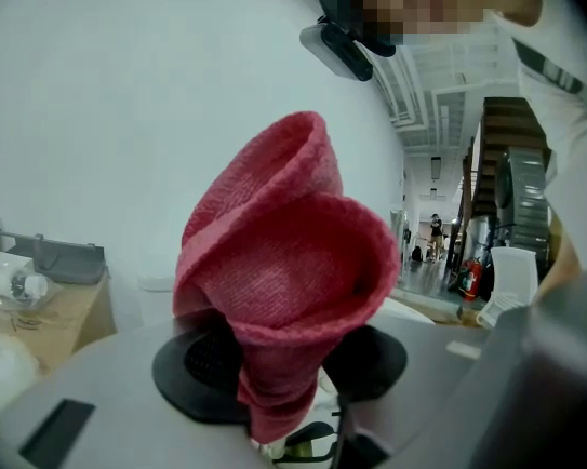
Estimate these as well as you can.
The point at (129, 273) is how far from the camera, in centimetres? 31.2 cm
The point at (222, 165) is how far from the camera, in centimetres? 46.6 cm
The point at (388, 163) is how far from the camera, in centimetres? 179.9 cm
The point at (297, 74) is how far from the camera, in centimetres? 62.0 cm
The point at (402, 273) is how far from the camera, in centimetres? 207.9 cm
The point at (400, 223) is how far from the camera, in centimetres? 203.1 cm
